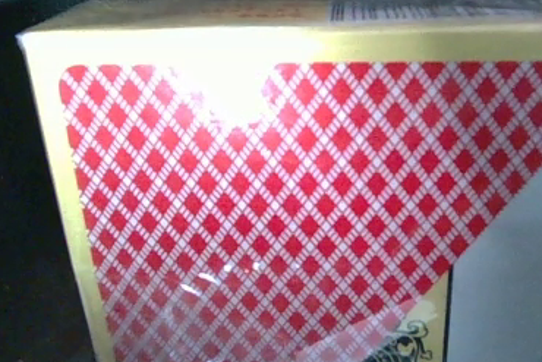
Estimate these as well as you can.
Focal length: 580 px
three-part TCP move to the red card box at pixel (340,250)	Right: 0.001 m, up: 0.031 m and back: 0.018 m.
